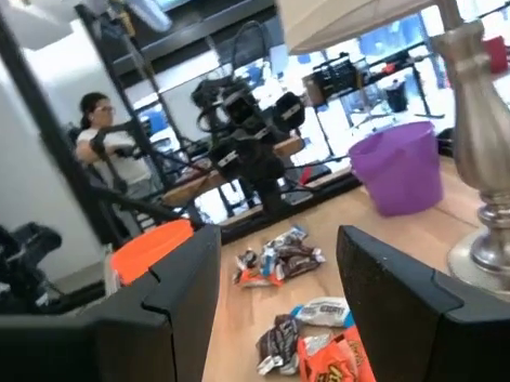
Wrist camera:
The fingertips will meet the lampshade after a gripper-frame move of 34 millimeters to the right, 78 millimeters up and 155 millimeters forward.
